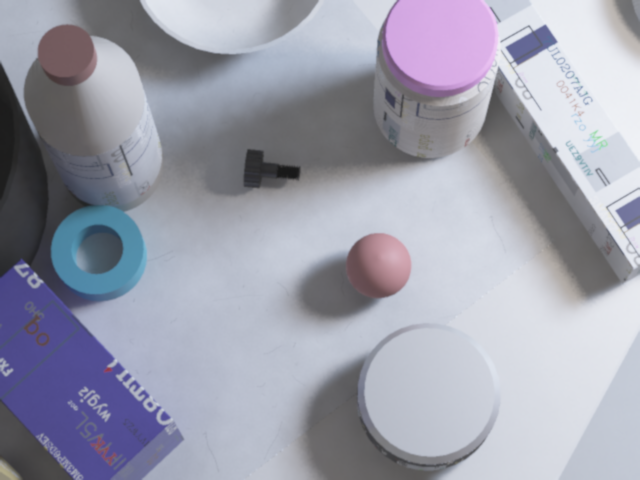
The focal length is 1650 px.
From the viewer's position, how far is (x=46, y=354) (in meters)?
0.948

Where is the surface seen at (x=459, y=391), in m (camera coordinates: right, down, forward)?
(0.083, 0.090, 0.977)

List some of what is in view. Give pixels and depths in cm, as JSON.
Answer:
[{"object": "bottle", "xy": [94, 119], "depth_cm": 90.6}, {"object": "jar", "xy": [435, 74], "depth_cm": 94.0}]

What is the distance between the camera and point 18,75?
1.072 m

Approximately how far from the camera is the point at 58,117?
0.905m

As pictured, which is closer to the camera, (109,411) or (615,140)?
(109,411)

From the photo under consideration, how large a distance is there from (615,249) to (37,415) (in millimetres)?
359

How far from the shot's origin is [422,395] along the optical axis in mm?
977

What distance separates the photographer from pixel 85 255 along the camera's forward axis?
40.89 inches

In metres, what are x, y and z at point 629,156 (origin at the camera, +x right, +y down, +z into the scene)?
(0.190, -0.051, 1.013)

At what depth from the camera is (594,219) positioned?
3.324ft

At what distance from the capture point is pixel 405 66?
0.942m

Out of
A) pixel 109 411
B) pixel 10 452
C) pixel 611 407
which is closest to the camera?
pixel 109 411

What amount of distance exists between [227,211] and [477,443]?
8.56 inches

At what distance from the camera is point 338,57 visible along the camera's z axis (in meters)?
1.073

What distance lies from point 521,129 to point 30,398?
1.160 ft

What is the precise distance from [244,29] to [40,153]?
0.506 feet

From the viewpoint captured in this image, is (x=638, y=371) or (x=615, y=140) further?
(x=638, y=371)
